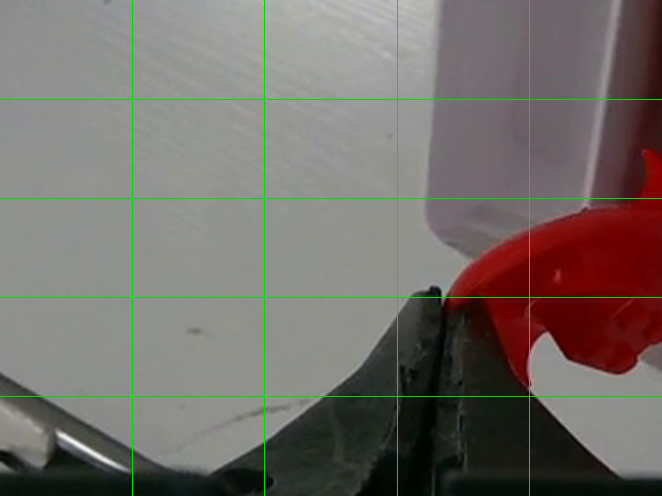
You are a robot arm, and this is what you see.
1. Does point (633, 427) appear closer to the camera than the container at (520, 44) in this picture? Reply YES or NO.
NO.
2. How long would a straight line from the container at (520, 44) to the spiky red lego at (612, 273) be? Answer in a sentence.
I'd say 14.1 cm.
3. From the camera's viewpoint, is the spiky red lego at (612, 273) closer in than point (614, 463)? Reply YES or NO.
YES.
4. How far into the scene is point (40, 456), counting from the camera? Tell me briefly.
About 49.6 cm from the camera.
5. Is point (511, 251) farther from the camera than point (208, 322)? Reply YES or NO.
NO.
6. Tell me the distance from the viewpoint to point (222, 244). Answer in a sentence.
It's about 37.8 cm away.
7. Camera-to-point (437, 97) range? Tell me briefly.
Maybe 22.4 cm.
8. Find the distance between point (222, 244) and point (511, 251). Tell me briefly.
About 24.4 cm apart.
